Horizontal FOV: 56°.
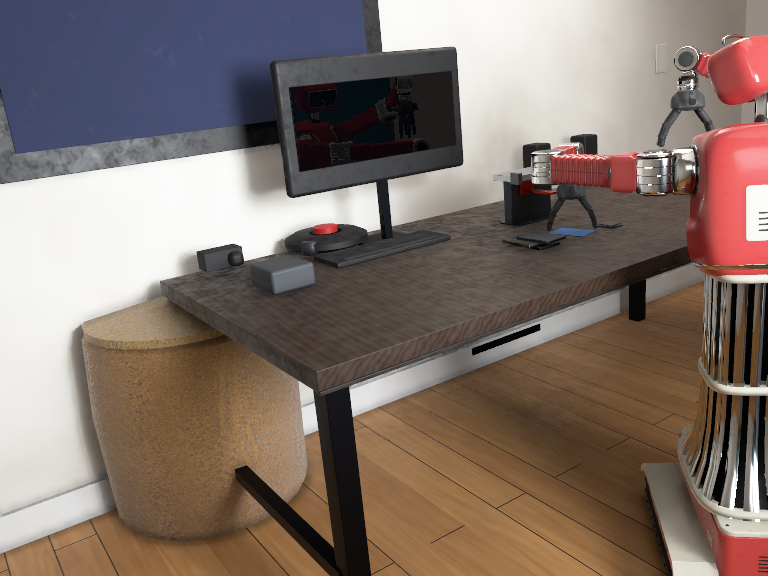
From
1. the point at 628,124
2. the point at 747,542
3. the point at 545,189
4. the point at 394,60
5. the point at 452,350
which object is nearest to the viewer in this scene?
the point at 747,542

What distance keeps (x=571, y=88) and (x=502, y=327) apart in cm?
195.9

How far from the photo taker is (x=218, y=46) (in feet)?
7.709

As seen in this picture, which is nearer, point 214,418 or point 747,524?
point 747,524

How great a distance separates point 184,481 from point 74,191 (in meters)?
0.947

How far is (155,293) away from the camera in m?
2.411

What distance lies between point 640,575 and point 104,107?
2035 millimetres

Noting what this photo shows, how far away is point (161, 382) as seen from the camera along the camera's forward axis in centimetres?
208.3

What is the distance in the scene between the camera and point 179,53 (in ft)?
7.495

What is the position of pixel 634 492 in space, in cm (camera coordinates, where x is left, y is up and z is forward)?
(-78.9, -64.4, 226.5)

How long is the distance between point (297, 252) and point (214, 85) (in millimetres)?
619

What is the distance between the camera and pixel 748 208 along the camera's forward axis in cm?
160.9

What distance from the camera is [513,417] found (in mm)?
2815

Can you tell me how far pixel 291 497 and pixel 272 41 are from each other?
154.2 centimetres

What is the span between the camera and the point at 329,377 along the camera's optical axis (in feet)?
4.930

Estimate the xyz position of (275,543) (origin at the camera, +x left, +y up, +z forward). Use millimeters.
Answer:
(330, -777, 2188)

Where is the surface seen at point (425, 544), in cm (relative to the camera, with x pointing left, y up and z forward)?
(-12.2, -75.4, 211.5)

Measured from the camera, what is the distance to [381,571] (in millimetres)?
2019

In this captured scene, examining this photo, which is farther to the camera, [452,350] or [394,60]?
[452,350]

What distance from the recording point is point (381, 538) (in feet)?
7.093

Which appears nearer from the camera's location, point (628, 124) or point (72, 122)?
point (72, 122)

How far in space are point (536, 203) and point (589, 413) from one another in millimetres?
841

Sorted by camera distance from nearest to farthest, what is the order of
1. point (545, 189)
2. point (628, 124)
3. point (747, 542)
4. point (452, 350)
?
point (747, 542), point (545, 189), point (452, 350), point (628, 124)
